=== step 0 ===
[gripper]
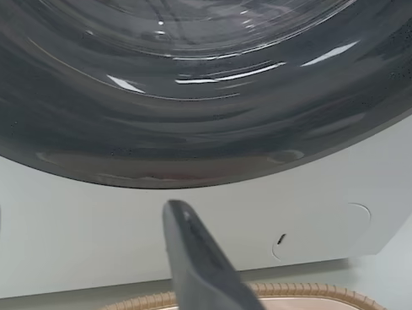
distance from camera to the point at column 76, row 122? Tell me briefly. Around 27.4 cm.
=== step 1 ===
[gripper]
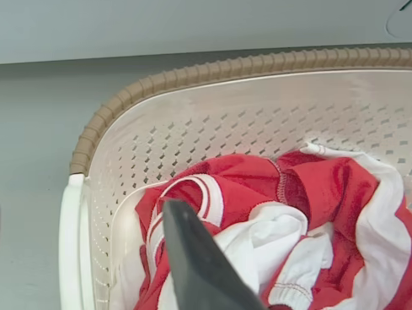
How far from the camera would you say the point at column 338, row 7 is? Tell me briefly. Estimated at 37.7 cm.
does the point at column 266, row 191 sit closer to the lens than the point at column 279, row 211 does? no
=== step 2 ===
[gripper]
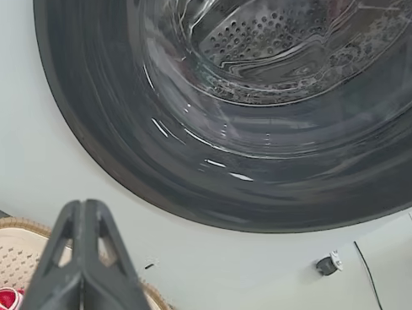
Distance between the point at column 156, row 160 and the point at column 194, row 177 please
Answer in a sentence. It's about 5.0 cm.
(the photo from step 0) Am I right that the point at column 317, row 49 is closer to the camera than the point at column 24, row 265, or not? yes
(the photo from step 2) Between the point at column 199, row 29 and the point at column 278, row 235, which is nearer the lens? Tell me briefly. The point at column 199, row 29.
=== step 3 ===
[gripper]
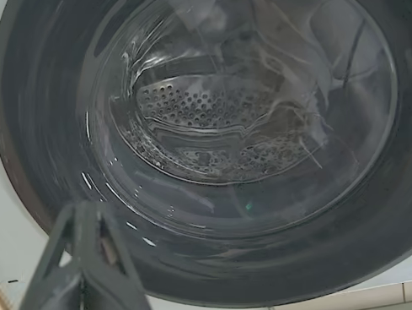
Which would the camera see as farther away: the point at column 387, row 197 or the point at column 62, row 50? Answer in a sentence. The point at column 387, row 197 is deeper.
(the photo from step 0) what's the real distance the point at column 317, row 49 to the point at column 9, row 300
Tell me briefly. 43.0 cm
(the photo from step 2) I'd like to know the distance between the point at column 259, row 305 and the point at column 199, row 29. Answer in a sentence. They're about 74.7 cm apart.
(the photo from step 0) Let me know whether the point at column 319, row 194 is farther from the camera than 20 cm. yes
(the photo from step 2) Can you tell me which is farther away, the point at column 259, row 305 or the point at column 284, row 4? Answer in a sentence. The point at column 259, row 305 is deeper.
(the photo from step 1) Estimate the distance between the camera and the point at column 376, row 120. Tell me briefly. About 33.6 cm.
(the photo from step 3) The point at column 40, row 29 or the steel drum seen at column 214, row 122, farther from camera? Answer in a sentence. My answer is the steel drum seen at column 214, row 122.
